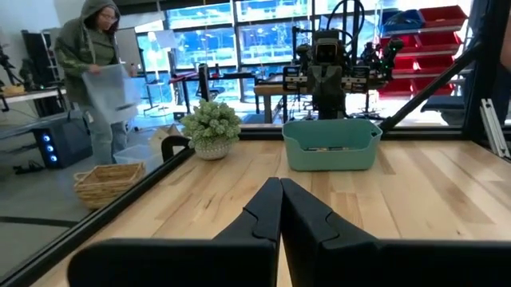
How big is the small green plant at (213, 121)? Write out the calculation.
Physical size ~ 12.7 cm
Opposite edges: (184, 127), (238, 117)
Apparent size = sqrt((238 - 184)**2 + (127 - 117)**2) = 55 px
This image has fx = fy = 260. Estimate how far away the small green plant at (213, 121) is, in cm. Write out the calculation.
Depth = focal length * physical size / apparent size = 260 * 12.7 / 55 = 60.0 cm
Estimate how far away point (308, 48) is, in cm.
55.7
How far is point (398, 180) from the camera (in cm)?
43.2
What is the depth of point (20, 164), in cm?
271.6
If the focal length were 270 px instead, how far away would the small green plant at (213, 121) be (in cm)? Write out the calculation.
Depth = focal length * physical size / apparent size = 270 * 12.7 / 55 = 62.3 cm
